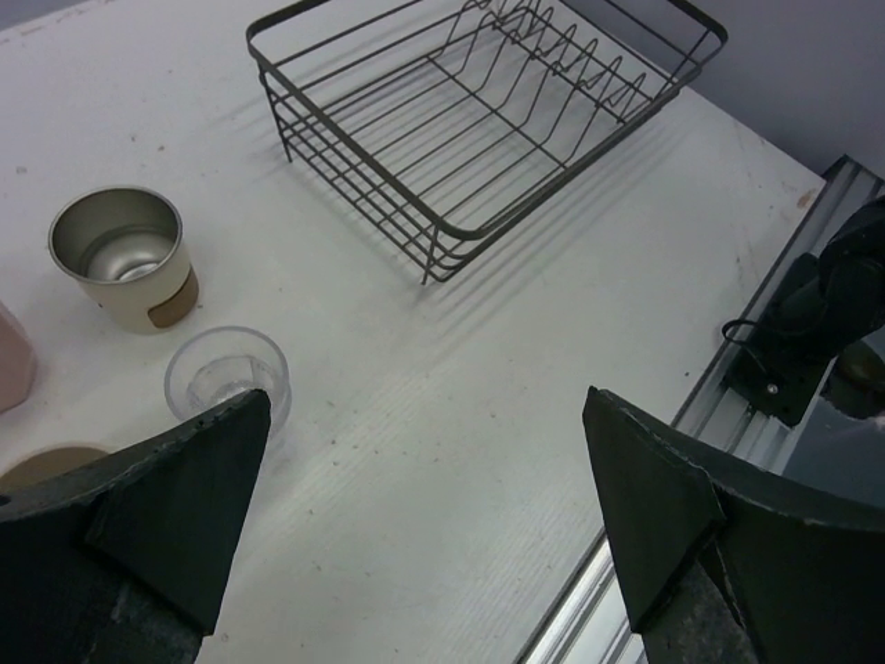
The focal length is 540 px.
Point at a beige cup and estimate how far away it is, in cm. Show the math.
Pixel: (115, 238)
Edges: (91, 296), (175, 210)
Span in the image = sqrt((175 - 91)^2 + (296 - 210)^2) = 120 px
Real span ≈ 7.6 cm
Distance from the camera = focal length * real span / span in the image = 540 * 7.6 / 120 = 34.2 cm
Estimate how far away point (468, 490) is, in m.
0.392
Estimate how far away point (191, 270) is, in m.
0.390
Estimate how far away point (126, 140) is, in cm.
47.3
